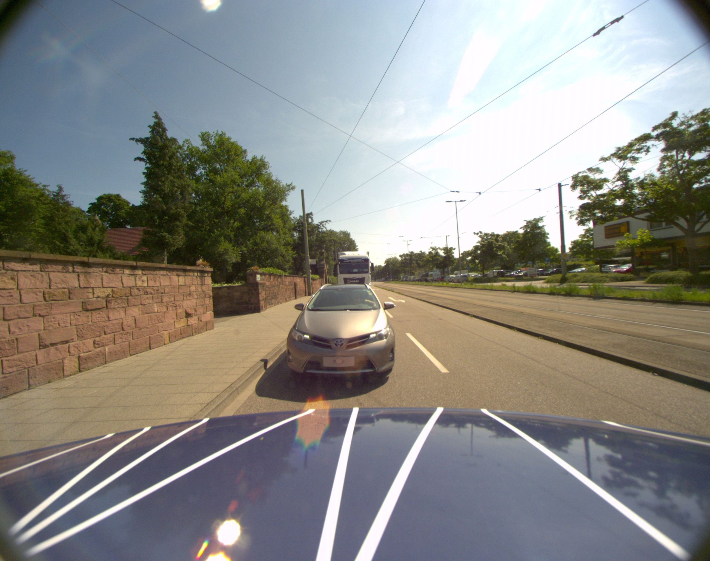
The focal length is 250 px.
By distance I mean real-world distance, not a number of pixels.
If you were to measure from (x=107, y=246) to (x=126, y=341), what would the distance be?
74.5 feet

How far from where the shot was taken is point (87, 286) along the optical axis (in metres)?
4.37

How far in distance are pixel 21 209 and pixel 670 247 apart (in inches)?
2466

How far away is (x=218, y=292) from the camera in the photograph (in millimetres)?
12850

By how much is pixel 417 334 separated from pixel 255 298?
849 cm

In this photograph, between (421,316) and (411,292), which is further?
(411,292)

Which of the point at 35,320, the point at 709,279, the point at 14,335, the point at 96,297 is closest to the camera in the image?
the point at 14,335

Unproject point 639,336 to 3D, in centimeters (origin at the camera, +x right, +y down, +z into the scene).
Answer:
(650, 122, 573)

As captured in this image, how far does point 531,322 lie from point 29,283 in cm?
1139

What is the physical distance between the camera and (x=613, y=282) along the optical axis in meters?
21.0

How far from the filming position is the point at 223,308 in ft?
42.2

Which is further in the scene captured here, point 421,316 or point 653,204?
point 653,204

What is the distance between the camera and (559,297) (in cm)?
1367

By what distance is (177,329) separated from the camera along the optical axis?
21.2 feet

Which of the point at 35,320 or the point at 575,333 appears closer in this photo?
the point at 35,320

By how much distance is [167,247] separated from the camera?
1374cm

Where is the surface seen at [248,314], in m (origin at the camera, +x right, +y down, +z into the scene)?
(-5.37, 1.57, 12.46)

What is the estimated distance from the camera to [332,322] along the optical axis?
425 centimetres

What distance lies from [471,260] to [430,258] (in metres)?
30.2

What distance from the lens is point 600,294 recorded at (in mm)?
11629

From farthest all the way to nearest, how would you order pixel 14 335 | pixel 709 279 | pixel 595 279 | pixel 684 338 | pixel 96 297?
1. pixel 595 279
2. pixel 709 279
3. pixel 684 338
4. pixel 96 297
5. pixel 14 335

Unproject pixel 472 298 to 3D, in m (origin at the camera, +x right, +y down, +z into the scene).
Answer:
(7.73, 1.00, 16.57)

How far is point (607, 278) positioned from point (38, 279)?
105 ft
